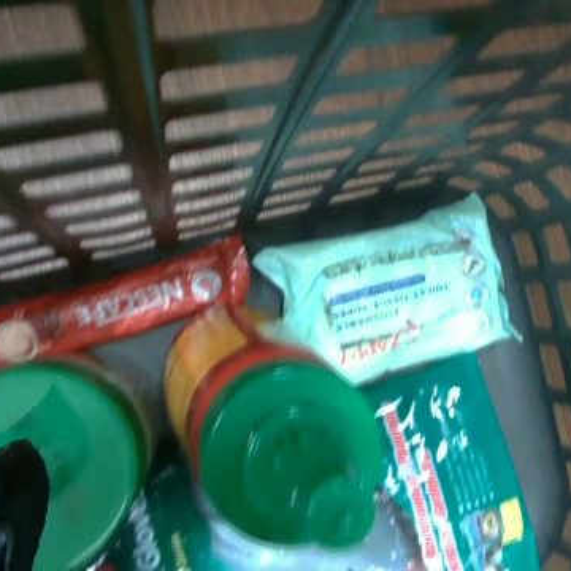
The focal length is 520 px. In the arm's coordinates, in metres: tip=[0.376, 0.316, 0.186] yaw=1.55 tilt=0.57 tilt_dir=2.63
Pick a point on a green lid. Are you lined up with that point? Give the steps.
Green lid: at (292, 444)
Going straight down, the gripper lands at: (287, 421)
Offset right in the image: about 0.001 m
Offset up in the image: about -0.005 m
Image right, in the arm's axes = (cos(yaw), sin(yaw)) = (cos(1.55), sin(1.55)) = (0.021, 1.000)
Image up, in the arm's axes = (-sin(yaw), cos(yaw)) = (-1.000, 0.021)
Move = offset right * image right + offset up * image up = 0.001 * (0.021, 1.000) + (-0.005) * (-1.000, 0.021) = (0.005, 0.001) m
Target = tip + move = (0.376, 0.316) + (0.005, 0.001) = (0.381, 0.317) m
Length of the move = sqrt(0.005^2 + 0.001^2) = 0.005 m
Lined up (within 0.02 m)? 0.005 < 0.02, so yes
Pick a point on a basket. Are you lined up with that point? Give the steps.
Basket: at (70, 135)
Going straight down, the gripper lands at: (287, 421)
Offset right in the image: about -0.050 m
Offset up in the image: about 0.065 m
Image right, in the arm's axes = (cos(yaw), sin(yaw)) = (cos(1.55), sin(1.55)) = (0.021, 1.000)
Image up, in the arm's axes = (-sin(yaw), cos(yaw)) = (-1.000, 0.021)
Move = offset right * image right + offset up * image up = -0.050 * (0.021, 1.000) + 0.065 * (-1.000, 0.021) = (-0.066, -0.049) m
Target = tip + move = (0.376, 0.316) + (-0.066, -0.049) = (0.310, 0.267) m
Length of the move = sqrt((-0.066)^2 + (-0.049)^2) = 0.082 m
Lined up (within 0.02 m)? 0.082 >= 0.02, so no
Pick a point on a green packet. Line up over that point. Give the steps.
Green packet: at (451, 486)
Going straight down, the gripper lands at: (287, 421)
Offset right in the image: about 0.106 m
Offset up in the image: about -0.060 m
Image right, in the arm's axes = (cos(yaw), sin(yaw)) = (cos(1.55), sin(1.55)) = (0.021, 1.000)
Image up, in the arm's axes = (-sin(yaw), cos(yaw)) = (-1.000, 0.021)
Move = offset right * image right + offset up * image up = 0.106 * (0.021, 1.000) + (-0.060) * (-1.000, 0.021) = (0.062, 0.105) m
Target = tip + move = (0.376, 0.316) + (0.062, 0.105) = (0.438, 0.421) m
Length of the move = sqrt(0.062^2 + 0.105^2) = 0.122 m
Lined up already (within 0.02 m)? 0.122 >= 0.02, so no
